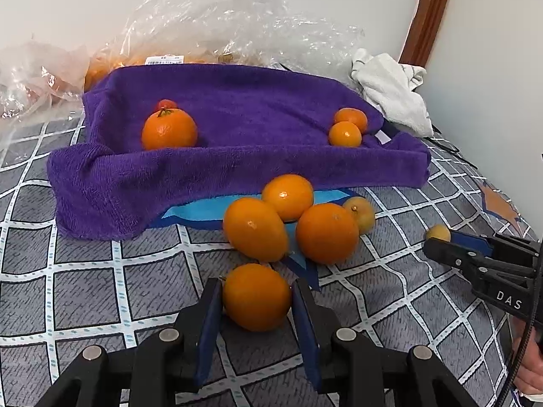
will need to grip the large orange at column 252, row 226, how wide is it
1) 3 centimeters
2) 4 centimeters
=> 2
The purple towel at column 264, row 123 or the large orange at column 252, row 226, farther from camera?
1) the large orange
2) the purple towel
=> 2
Find the distance between the large orange at column 252, row 226 and the purple towel at column 264, row 123.
1) 31 centimeters
2) 16 centimeters
3) 62 centimeters
=> 2
